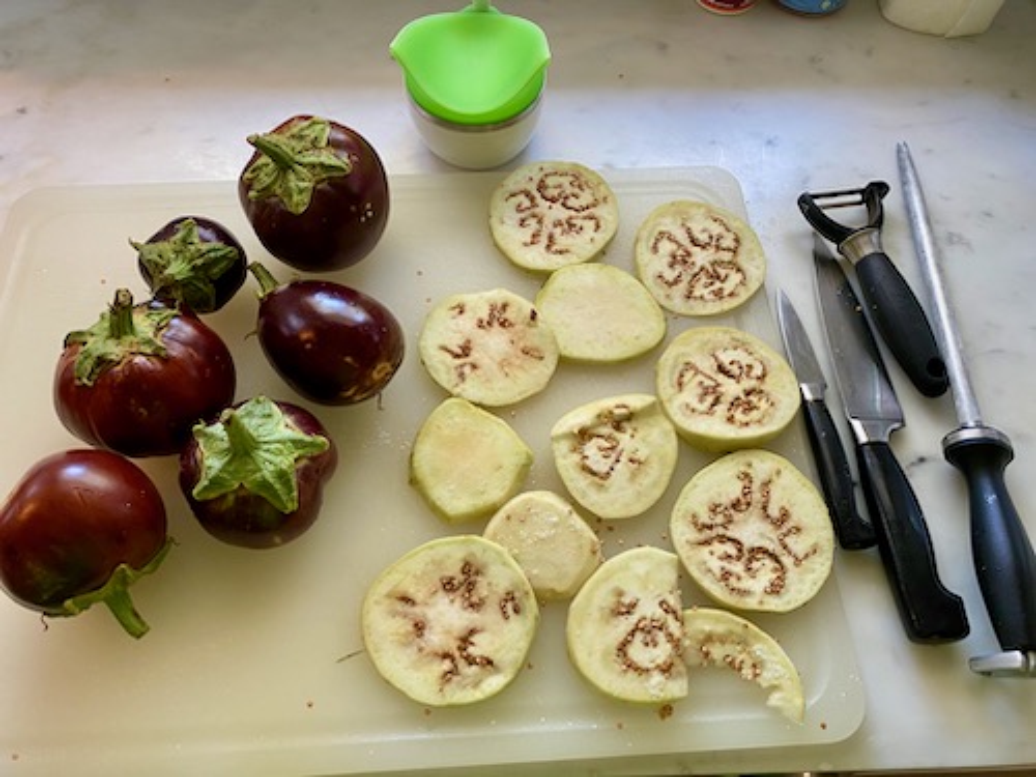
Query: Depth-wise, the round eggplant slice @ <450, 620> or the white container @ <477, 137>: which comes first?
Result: round eggplant slice
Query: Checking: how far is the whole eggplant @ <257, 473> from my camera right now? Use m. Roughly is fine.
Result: 0.86
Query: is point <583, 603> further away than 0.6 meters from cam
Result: Yes
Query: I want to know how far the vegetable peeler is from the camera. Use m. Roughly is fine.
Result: 1.03
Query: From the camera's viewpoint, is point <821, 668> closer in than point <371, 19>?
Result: Yes
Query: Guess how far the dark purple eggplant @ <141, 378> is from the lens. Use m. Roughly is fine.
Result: 0.88
